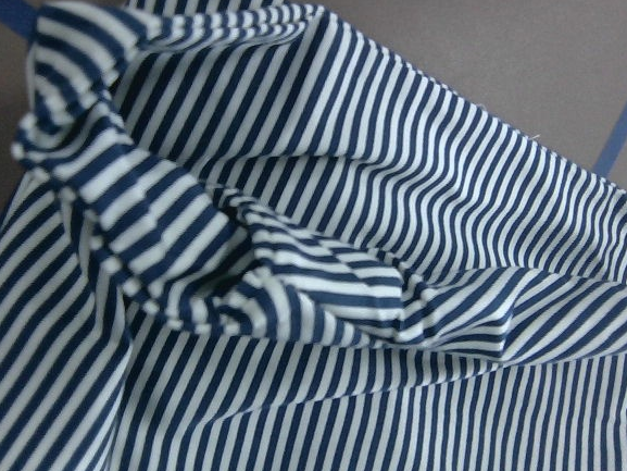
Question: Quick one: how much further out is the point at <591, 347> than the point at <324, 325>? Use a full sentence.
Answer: The depth of the point at <591, 347> exceeds that of the point at <324, 325> by 2.9 inches.

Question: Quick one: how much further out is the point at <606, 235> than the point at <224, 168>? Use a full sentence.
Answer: The depth of the point at <606, 235> exceeds that of the point at <224, 168> by 2.6 inches.

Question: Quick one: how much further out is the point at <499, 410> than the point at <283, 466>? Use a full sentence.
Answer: The depth of the point at <499, 410> exceeds that of the point at <283, 466> by 1.5 inches.

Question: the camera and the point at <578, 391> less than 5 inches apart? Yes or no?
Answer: no

